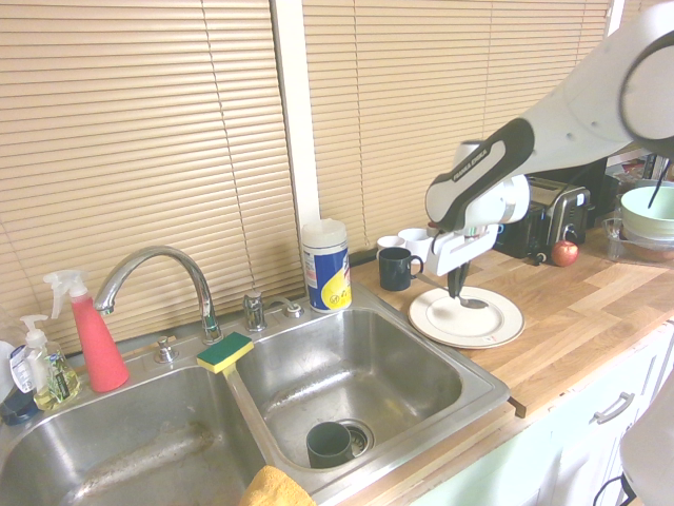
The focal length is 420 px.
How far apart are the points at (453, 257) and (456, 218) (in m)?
0.182
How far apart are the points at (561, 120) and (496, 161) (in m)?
0.094
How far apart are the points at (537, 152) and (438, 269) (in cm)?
34.3
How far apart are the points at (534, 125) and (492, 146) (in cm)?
6.2
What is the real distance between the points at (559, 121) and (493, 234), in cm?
43.3
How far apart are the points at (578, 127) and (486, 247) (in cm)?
45.2
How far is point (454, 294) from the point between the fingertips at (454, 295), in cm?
1.3
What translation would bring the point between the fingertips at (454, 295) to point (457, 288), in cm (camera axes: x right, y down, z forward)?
-0.1, -1.9, -2.9
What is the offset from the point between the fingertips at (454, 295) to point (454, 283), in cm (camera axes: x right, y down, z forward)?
-0.9, -3.1, -3.1
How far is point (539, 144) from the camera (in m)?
0.526
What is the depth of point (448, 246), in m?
0.817
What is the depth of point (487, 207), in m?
0.689
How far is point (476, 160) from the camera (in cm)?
60.6
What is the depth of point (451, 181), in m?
0.667
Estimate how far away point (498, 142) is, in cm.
56.5
